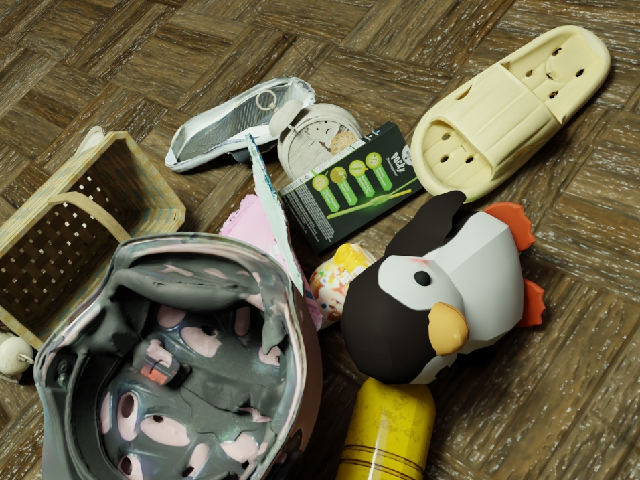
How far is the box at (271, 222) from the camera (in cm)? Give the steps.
Edges: (246, 135), (317, 329)
Real span parallel to the image plane ≈ 21.9 cm
Apparent span = sqrt((317 - 246)^2 + (329 - 135)^2) = 207 px
Focal length ≈ 610 px
Depth = focal length * real span / apparent span = 610 * 21.9 / 207 = 64.5 cm
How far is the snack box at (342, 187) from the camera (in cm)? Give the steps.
Edges: (298, 223), (410, 151)
Real span parallel to the image plane ≈ 14.9 cm
Apparent span = sqrt((410 - 298)^2 + (223 - 151)^2) = 133 px
Depth = focal length * real span / apparent span = 610 * 14.9 / 133 = 68.3 cm
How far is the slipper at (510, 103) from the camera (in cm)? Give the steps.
Edges: (420, 182), (600, 39)
Real span parallel to the image plane ≈ 24.2 cm
Apparent span = sqrt((600 - 420)^2 + (182 - 39)^2) = 230 px
Depth = focal length * real span / apparent span = 610 * 24.2 / 230 = 64.2 cm
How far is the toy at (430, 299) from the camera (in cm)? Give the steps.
Edges: (343, 302), (544, 303)
Real span parallel to the image plane ≈ 17.2 cm
Apparent span = sqrt((544 - 343)^2 + (303 - 302)^2) = 201 px
Depth = focal length * real span / apparent span = 610 * 17.2 / 201 = 52.2 cm
